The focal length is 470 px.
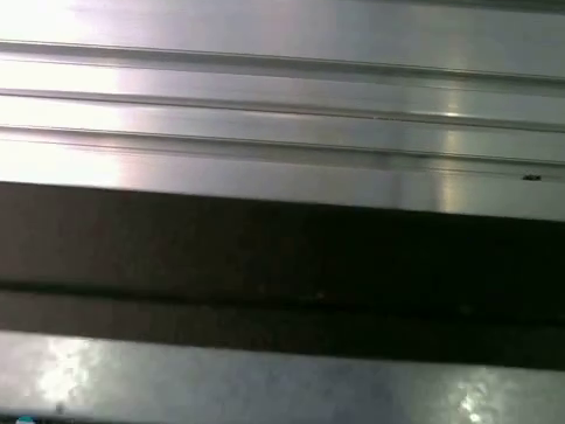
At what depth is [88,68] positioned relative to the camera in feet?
0.72

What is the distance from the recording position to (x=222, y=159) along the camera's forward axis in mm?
220

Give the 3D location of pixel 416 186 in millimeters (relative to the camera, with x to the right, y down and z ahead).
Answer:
(64, -12, 221)

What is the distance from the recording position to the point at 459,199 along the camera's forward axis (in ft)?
0.72

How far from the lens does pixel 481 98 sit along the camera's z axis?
8.64 inches

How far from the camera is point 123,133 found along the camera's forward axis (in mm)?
219

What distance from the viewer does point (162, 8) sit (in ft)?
0.71

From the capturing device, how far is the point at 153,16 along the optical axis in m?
0.22

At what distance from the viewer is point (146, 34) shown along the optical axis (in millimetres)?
216

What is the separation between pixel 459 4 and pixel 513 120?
0.06 m

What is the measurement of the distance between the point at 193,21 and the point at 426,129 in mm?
122

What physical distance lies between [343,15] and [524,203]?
12.4cm

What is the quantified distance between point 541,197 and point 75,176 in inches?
8.75

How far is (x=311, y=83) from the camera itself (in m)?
0.22

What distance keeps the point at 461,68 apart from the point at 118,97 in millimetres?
164

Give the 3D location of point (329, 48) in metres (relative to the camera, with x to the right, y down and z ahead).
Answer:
(0.022, -0.077, 0.217)

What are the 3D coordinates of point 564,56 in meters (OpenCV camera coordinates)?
(0.134, -0.074, 0.218)

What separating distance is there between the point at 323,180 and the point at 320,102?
37mm
